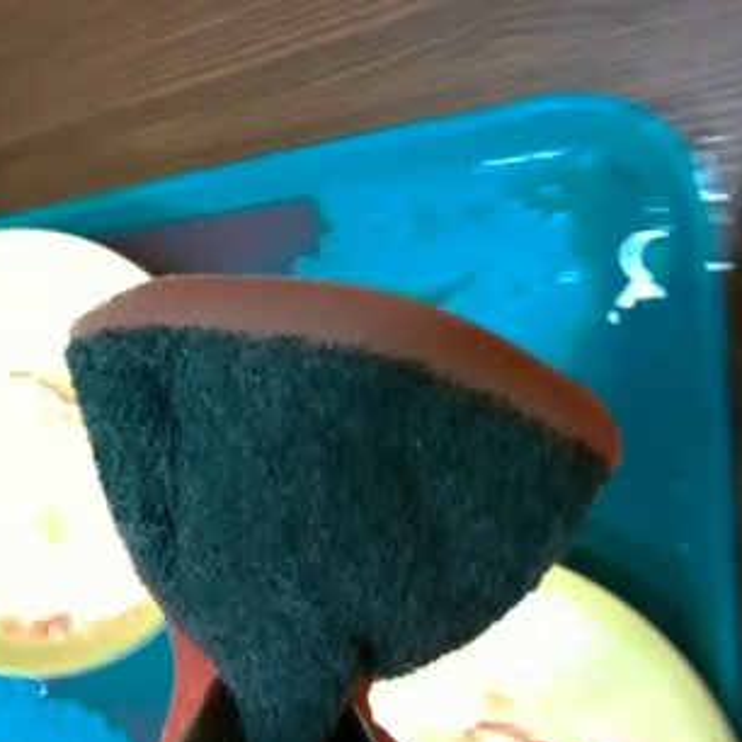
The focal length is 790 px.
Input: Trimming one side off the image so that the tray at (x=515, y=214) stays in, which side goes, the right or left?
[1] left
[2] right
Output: 1
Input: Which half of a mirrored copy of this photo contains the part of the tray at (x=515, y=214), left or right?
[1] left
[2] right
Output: 1
